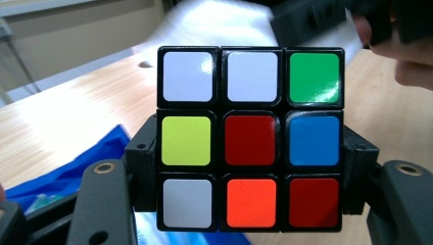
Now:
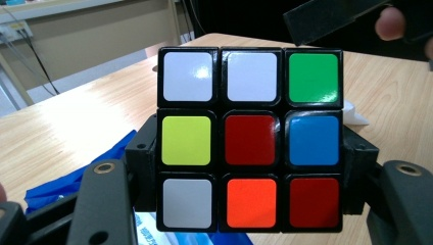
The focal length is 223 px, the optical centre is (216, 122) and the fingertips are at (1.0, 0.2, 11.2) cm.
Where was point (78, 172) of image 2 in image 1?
[59, 170]
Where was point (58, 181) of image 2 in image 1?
[38, 180]
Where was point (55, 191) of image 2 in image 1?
[35, 190]
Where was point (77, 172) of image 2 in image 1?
[57, 170]
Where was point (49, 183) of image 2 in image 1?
[28, 182]
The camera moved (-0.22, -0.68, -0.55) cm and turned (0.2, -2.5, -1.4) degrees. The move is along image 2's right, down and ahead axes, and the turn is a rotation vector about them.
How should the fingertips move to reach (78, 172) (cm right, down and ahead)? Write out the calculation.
Same point in image 1: (59, 170)
Lens distortion: small
With the camera's turn undone = (59, 170) rotated by (-0.2, 2.5, 1.4) degrees = (72, 166)
Shift in x = 72 − 78 = -6 px, too small to triangulate
Estimated depth ≈ 21.3 cm
Right of the camera ≈ -13.4 cm
Down from the camera ≈ 4.8 cm
Offset = (right, down, depth) − fingertips = (-13.4, 4.8, 21.3) − (1.0, 0.2, 11.2) = (-14.4, 4.6, 10.1) cm
Would closing now pinch that exact spot? no
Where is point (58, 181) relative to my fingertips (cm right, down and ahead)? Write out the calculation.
Same point in image 1: (38, 180)
Lens distortion: small
With the camera's turn undone = (38, 180) rotated by (-0.2, 2.5, 1.4) degrees = (52, 175)
Shift in x = 52 − 58 = -6 px, too small to triangulate
Estimated depth ≈ 20.5 cm
Right of the camera ≈ -14.7 cm
Down from the camera ≈ 5.5 cm
Offset = (right, down, depth) − fingertips = (-14.7, 5.5, 20.5) − (1.0, 0.2, 11.2) = (-15.7, 5.3, 9.3) cm
Would closing now pinch that exact spot? no
